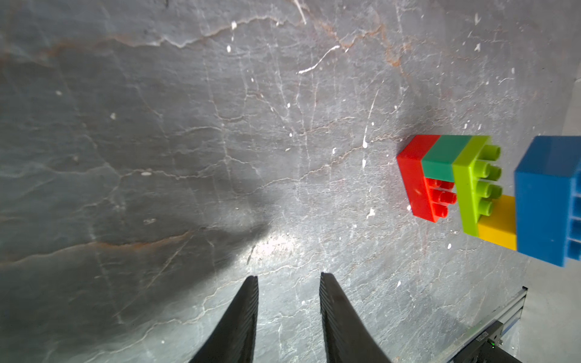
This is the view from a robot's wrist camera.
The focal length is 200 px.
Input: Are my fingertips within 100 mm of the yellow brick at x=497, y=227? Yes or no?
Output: no
